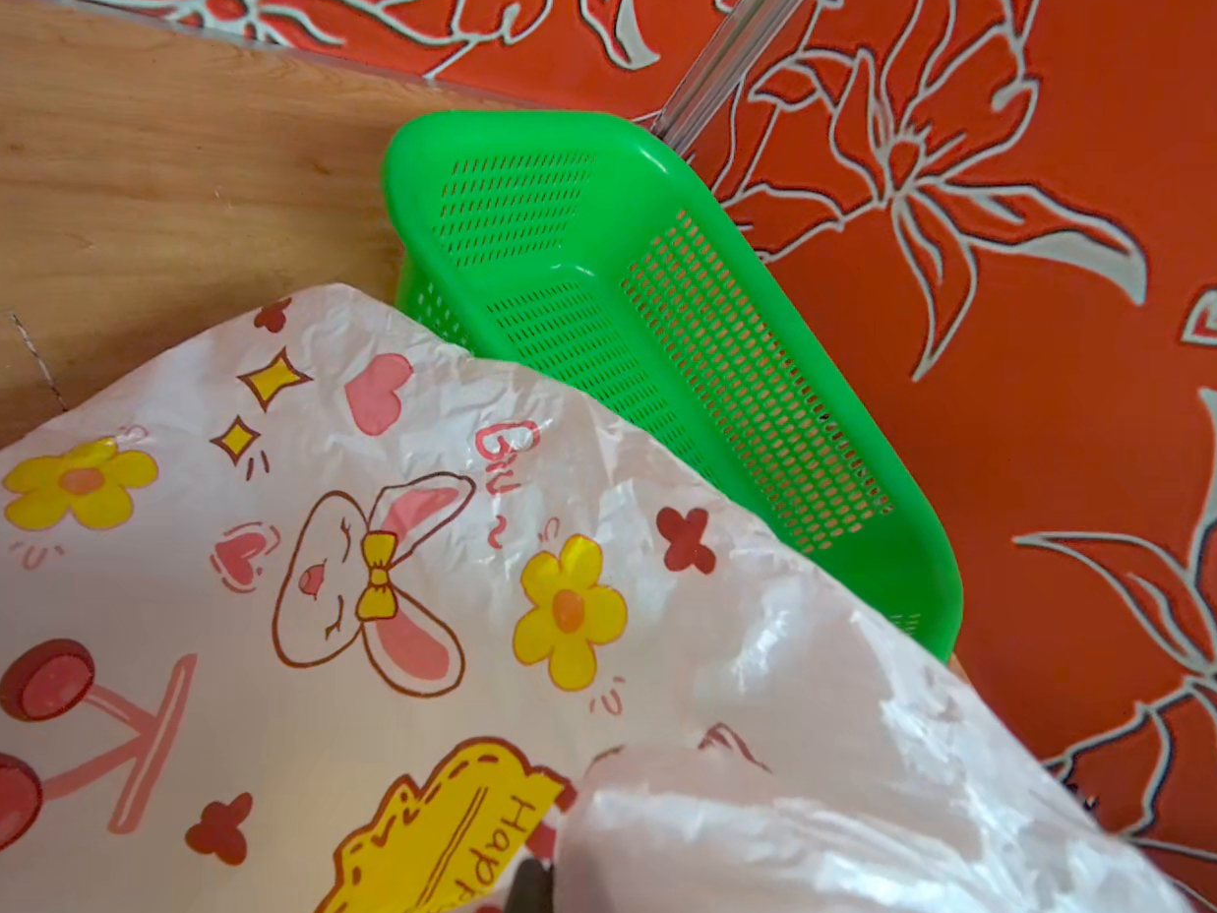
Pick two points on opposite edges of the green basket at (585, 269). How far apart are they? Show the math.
True size ≈ 36.0 cm
Edges: (396, 139), (902, 466)
Apparent size = √((902 - 396)² + (466 - 139)²) = 602 px
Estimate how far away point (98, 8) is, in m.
0.376
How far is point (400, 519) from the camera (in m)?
0.250
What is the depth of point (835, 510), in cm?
46.9
